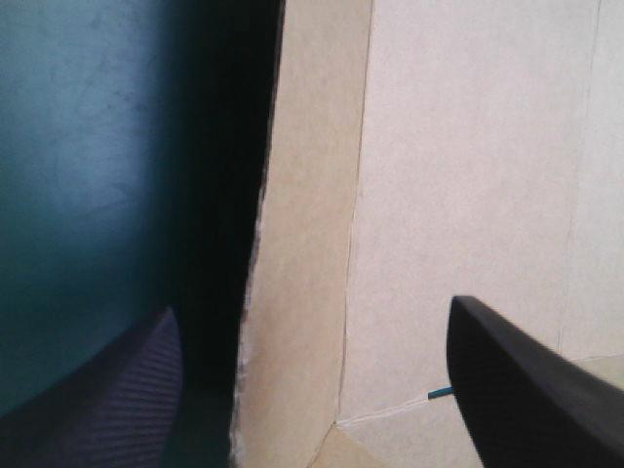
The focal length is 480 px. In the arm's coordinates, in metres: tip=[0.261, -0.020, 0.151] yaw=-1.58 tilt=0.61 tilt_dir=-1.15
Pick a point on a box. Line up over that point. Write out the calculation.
Box: pixel (468, 175)
Spot straight below the gripper: (196, 269)
Offset right in the picture ≈ 0.161 m
Offset up in the picture ≈ 0.028 m
Picture right, in the arm's axes = (cos(yaw), sin(yaw)) = (cos(-1.58), sin(-1.58)) = (-0.009, -1.000)
Picture up, in the arm's axes = (-sin(yaw), cos(yaw)) = (1.000, -0.009)
Move = offset right × picture right + offset up × picture up = 0.161 × (-0.009, -1.000) + 0.028 × (1.000, -0.009) = (0.027, -0.161) m
Goal = tip + move = (0.261, -0.020) + (0.027, -0.161) = (0.288, -0.181) m
Length of the move = √(0.027² + (-0.161)²) = 0.163 m
Lined up before moving (within 0.02 m)? 0.163 ≥ 0.02, so no
